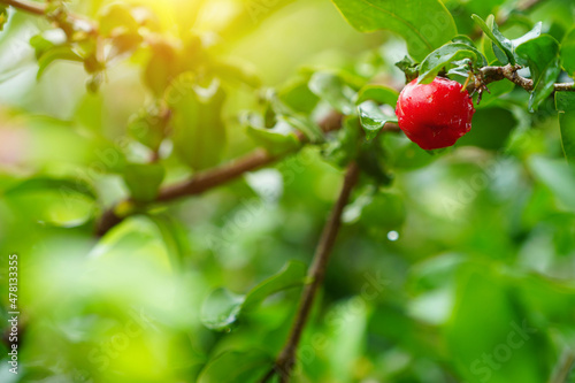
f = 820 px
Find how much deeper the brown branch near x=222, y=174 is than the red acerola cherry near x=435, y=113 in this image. Around 93 millimetres.
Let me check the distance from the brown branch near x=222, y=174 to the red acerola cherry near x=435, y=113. Around 109 millimetres.
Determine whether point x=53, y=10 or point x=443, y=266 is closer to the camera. Point x=53, y=10.
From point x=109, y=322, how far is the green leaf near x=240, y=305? Around 111 millimetres.
